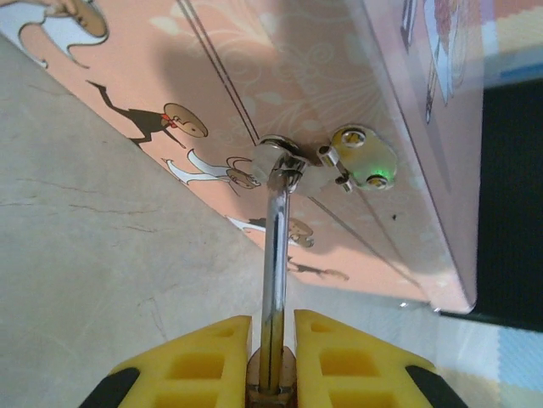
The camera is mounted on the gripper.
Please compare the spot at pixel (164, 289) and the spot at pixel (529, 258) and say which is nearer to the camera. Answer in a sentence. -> When the spot at pixel (164, 289) and the spot at pixel (529, 258) are compared by distance to the camera, the closer is the spot at pixel (164, 289).
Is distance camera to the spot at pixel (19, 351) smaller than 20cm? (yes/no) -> Yes
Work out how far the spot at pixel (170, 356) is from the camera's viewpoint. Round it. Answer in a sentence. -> From the look of it, the spot at pixel (170, 356) is 7cm from the camera.
